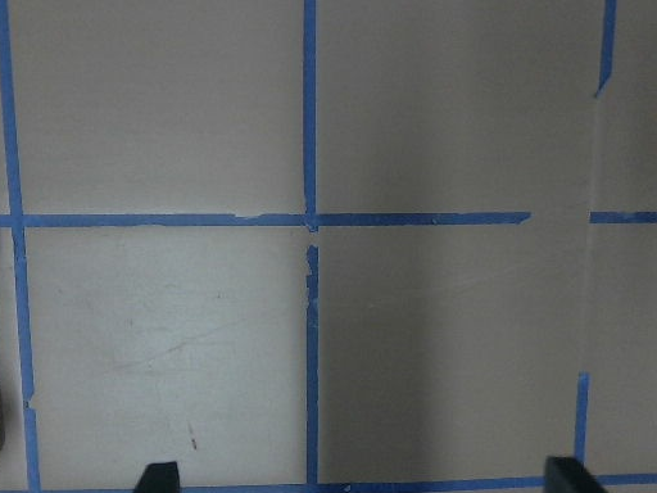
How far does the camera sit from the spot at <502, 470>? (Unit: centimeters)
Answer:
53.6 centimeters
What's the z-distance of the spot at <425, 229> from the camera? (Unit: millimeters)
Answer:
504 millimeters
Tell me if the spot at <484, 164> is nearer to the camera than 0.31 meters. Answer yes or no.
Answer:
no
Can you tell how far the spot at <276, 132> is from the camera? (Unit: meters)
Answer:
0.486 meters
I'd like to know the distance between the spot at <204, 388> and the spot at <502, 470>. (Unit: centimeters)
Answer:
27.5 centimeters
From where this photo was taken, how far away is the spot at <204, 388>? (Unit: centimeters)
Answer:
50.9 centimeters
